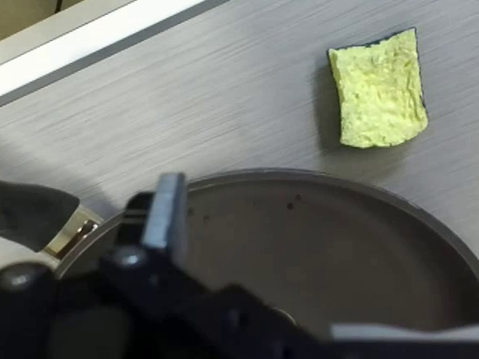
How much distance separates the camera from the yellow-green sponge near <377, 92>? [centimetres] Approximately 36 cm.
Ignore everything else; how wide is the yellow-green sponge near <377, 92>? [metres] Approximately 0.05 m.
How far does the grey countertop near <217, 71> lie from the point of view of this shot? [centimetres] Approximately 37 cm.
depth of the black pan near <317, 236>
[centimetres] Approximately 41 cm.
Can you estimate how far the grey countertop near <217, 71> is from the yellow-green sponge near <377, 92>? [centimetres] Approximately 10 cm.
